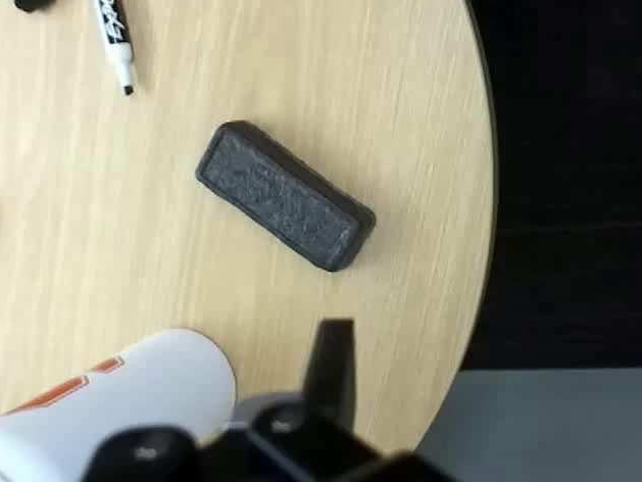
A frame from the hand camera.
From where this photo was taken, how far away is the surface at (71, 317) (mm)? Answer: Estimated at 656 mm.
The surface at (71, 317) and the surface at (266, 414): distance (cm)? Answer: Best guess: 58 cm.
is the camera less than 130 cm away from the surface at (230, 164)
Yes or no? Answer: yes
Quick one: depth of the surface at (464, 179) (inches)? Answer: Looks like 20 in.
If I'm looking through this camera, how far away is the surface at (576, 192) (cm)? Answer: The depth is 130 cm.
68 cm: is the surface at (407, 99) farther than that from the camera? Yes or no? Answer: no
